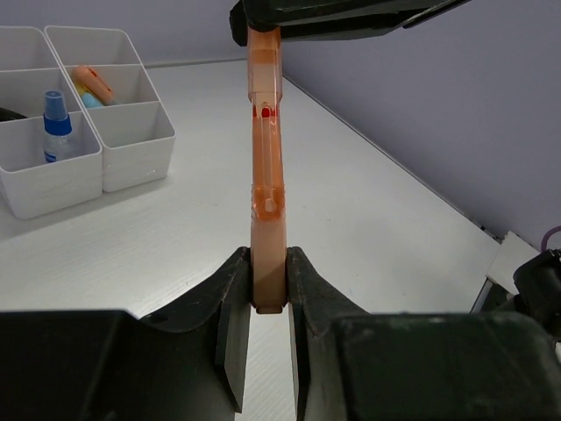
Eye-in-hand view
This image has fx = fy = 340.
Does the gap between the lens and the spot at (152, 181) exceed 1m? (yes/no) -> no
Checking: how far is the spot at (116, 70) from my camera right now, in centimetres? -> 41.6cm
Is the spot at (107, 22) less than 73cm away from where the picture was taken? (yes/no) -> yes
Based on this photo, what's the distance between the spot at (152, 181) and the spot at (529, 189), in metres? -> 0.671m
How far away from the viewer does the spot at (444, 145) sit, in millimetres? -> 715mm
